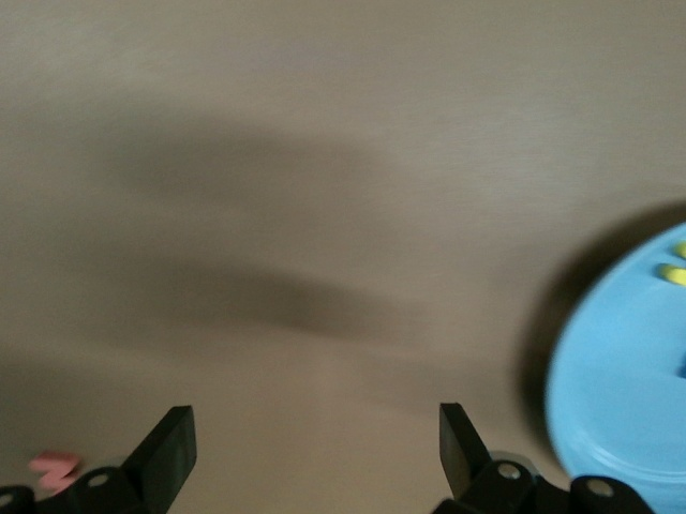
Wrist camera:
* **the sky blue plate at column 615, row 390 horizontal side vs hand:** Right
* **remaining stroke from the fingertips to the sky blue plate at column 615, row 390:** 0.078 m
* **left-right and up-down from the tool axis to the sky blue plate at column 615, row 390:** 0.174 m to the right and 0.029 m down
